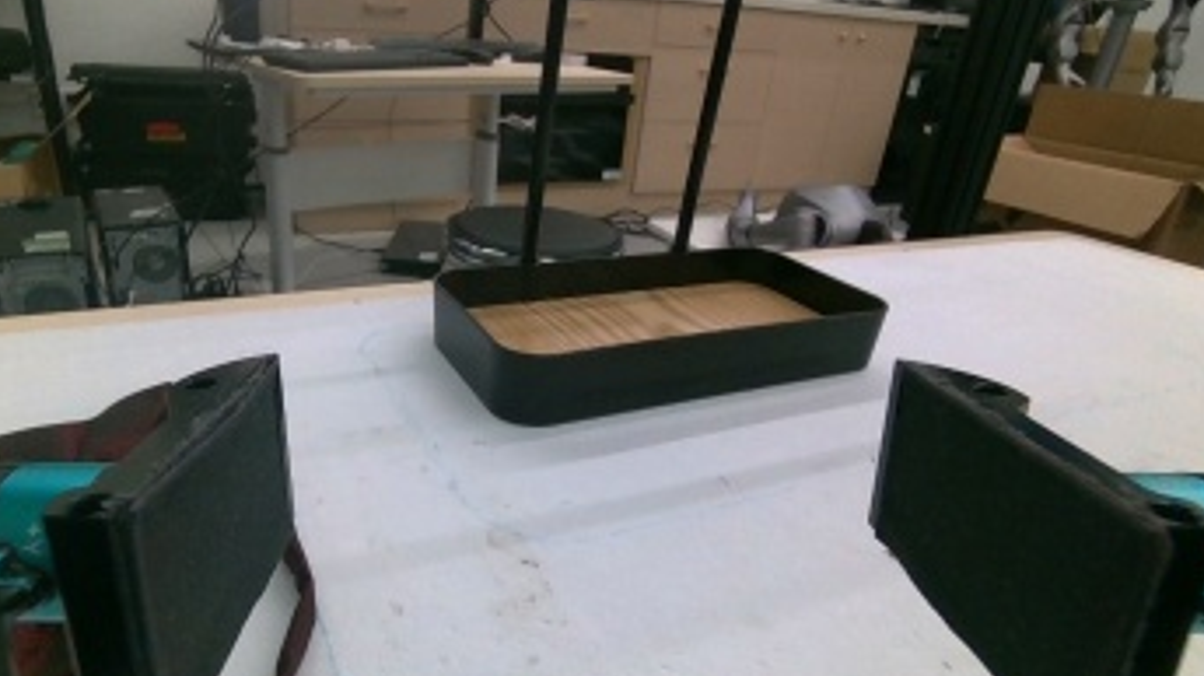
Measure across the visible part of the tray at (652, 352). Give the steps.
Real size ~ 19.8 cm
Edges: (443, 350), (879, 319)
Size in the image = sqrt((879 - 443)**2 + (350 - 319)**2) = 437 px
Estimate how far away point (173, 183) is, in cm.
259.2
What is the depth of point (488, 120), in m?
1.98
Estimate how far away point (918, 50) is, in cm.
333.8
